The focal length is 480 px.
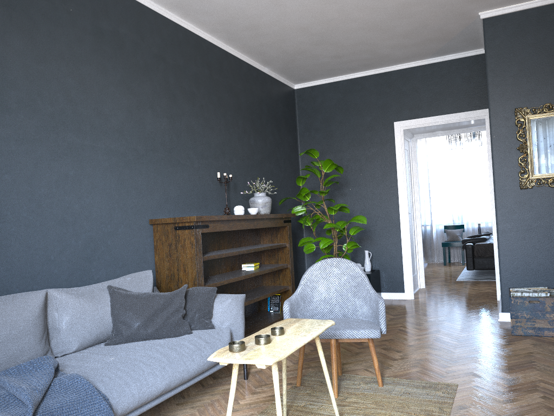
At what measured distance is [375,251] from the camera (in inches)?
249

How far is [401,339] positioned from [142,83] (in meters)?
3.07

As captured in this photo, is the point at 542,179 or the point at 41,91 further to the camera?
the point at 542,179

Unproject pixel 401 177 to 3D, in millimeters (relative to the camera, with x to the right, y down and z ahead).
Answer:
(1589, -482, 6138)

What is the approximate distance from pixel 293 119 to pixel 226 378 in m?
4.17

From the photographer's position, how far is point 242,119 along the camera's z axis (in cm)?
537

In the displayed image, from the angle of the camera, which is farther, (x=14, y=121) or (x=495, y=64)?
(x=495, y=64)

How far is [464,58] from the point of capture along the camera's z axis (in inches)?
230

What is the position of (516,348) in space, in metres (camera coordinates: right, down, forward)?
(1.86, 1.03, 3.72)

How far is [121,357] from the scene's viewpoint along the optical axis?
2564 millimetres

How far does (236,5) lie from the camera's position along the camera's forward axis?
165 inches

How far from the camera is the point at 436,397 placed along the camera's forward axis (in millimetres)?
2816

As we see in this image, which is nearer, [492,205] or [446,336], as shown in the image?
[446,336]

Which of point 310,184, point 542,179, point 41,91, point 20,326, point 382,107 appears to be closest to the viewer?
point 20,326

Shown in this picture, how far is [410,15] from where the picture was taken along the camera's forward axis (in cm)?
464

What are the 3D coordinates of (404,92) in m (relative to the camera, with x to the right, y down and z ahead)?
(1.63, -1.57, 6.14)

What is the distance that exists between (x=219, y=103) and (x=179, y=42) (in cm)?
77

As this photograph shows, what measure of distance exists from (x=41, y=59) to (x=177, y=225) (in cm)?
147

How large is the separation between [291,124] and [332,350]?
4.21 meters

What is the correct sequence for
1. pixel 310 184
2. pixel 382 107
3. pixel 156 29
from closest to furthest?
pixel 156 29 → pixel 382 107 → pixel 310 184

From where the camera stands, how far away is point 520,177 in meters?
4.54

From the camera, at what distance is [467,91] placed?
19.1ft

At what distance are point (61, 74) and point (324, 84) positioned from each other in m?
4.10
